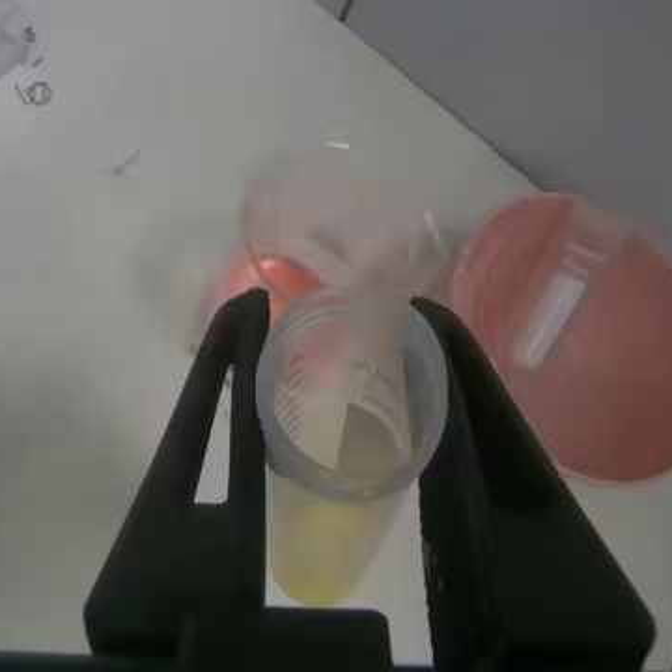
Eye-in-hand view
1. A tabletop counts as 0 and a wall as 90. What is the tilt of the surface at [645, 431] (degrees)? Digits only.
72
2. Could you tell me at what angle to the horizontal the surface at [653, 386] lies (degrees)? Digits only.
71
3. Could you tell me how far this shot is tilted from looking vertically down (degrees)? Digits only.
28
